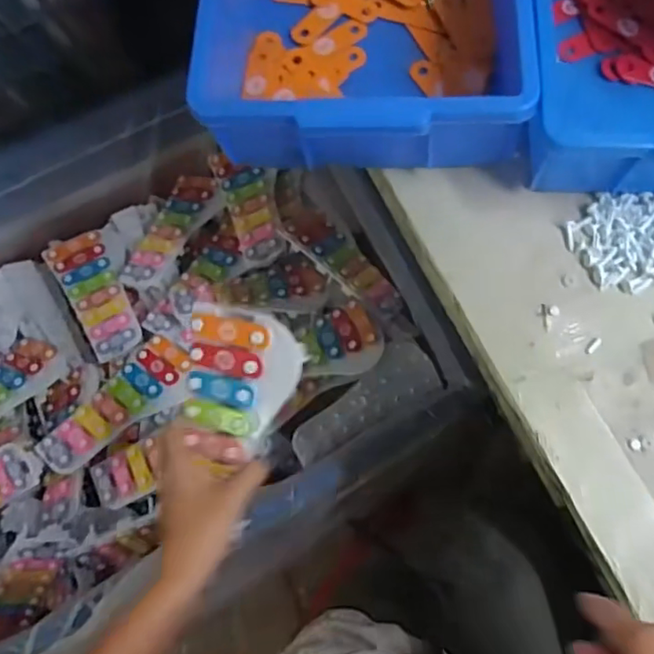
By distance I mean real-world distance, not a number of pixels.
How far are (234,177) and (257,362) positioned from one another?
549mm

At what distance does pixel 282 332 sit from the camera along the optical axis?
0.508 meters

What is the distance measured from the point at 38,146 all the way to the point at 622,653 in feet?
3.204

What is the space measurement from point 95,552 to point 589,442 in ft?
2.279

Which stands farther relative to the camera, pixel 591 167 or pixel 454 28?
pixel 454 28

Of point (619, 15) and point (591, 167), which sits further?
point (619, 15)

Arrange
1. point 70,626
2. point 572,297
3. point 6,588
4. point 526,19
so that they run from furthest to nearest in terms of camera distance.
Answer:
point 6,588 → point 70,626 → point 572,297 → point 526,19

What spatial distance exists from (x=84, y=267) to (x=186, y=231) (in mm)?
178

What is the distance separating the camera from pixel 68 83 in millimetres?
957

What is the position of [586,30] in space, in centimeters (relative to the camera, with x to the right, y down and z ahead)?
(24.0, -27.4, 46.9)

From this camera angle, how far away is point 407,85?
47.5 centimetres

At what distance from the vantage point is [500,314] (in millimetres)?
423

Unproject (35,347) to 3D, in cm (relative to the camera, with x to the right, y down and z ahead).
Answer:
(-45.2, 2.6, 96.6)

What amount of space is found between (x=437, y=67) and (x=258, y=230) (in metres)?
0.498

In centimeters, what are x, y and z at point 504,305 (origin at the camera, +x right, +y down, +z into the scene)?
(14.2, -1.9, 42.4)

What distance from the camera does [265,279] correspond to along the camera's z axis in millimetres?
921

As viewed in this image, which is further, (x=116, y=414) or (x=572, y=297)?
(x=116, y=414)

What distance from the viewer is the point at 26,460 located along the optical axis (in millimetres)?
855

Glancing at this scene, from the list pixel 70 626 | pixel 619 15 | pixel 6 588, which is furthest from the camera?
pixel 6 588

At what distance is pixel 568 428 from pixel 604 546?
81 millimetres

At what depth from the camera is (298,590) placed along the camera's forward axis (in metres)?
1.064

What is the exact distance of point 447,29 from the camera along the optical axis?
18.68 inches

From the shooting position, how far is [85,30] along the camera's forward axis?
3.013 ft
